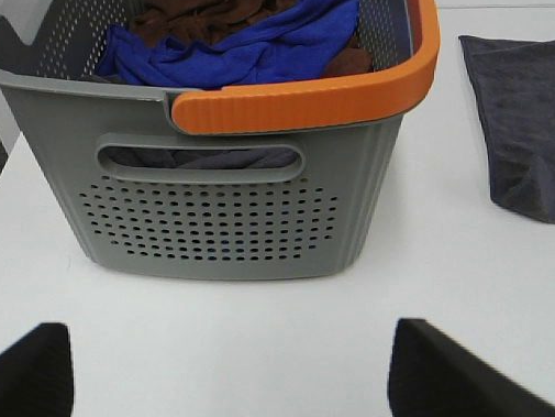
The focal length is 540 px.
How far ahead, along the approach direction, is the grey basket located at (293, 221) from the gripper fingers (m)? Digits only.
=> 0.23
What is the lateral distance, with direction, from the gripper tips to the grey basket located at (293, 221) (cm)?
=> 5 to the right
